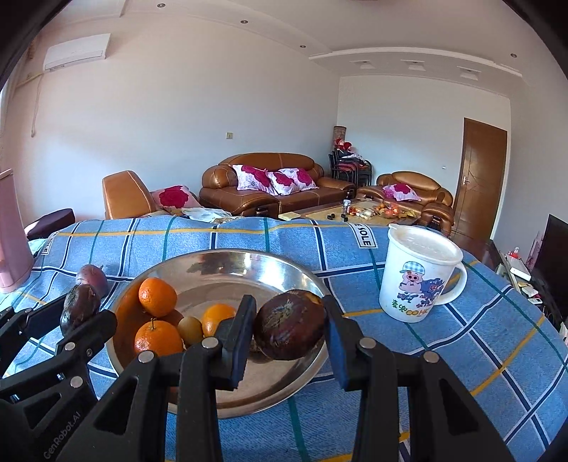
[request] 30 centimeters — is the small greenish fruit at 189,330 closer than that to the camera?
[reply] Yes.
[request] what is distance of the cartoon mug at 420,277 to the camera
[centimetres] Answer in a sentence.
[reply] Its depth is about 20 centimeters.
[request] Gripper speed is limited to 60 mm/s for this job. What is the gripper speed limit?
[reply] The gripper speed limit is 60 mm/s.
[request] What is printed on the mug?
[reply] Colourful cartoon figures
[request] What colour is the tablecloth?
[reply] Mostly blue
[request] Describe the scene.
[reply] Black gripper fingers are around a dark, round fruit in front of a shiny metal bowl holding orange fruit. The bowl and a mug sit on a table with a striped cloth. Behind it is a living room with brown sofas, patterned cushions and a wooden door.
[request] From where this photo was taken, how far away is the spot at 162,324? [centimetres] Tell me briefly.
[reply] About 16 centimeters from the camera.
